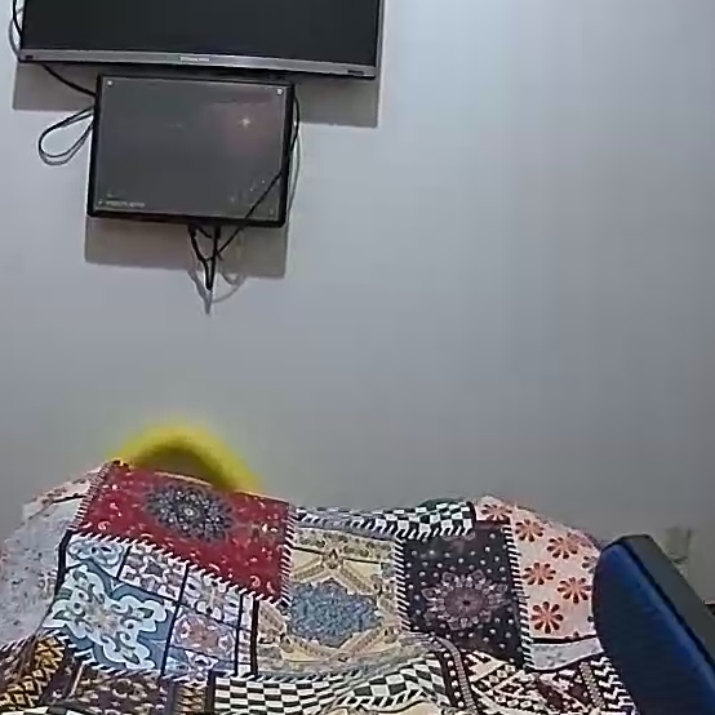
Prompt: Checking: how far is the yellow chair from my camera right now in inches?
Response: 64.9

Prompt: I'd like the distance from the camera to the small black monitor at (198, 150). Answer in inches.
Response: 60.1

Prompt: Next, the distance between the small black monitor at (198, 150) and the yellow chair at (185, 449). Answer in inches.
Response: 24.3

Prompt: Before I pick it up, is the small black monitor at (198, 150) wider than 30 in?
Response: No.

